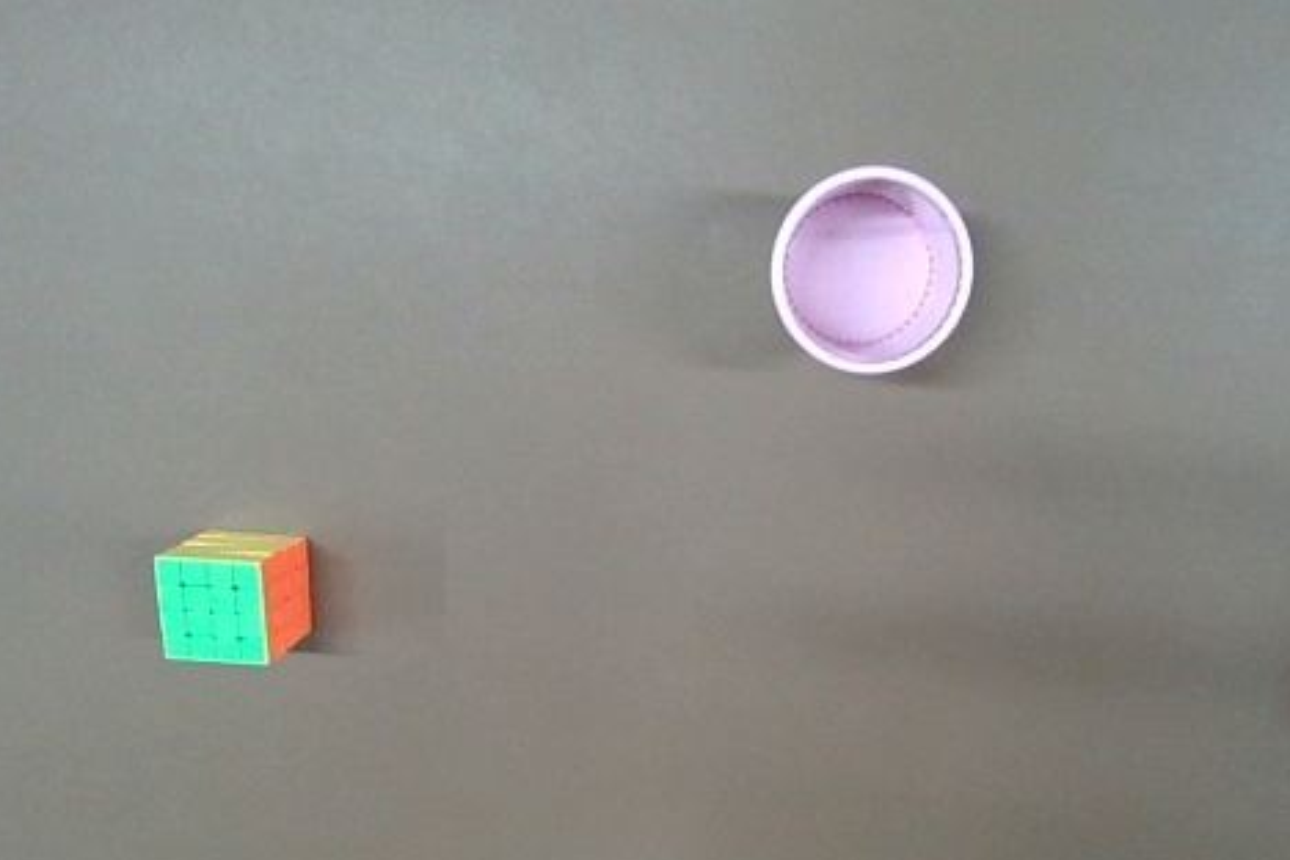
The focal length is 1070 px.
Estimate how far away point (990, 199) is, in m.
0.56
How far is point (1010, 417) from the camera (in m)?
0.59
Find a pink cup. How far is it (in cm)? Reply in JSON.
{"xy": [872, 260], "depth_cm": 56.4}
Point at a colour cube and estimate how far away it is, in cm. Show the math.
Position in the image: (235, 591)
Edges: (232, 533), (232, 662)
Size in pixels = 662 − 533 = 129 px
Physical size ≈ 7.4 cm
Distance from the camera = focal length × physical size ÷ size in pixels = 1070 × 7.4 ÷ 129 = 61.4 cm
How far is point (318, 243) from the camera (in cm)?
57.6
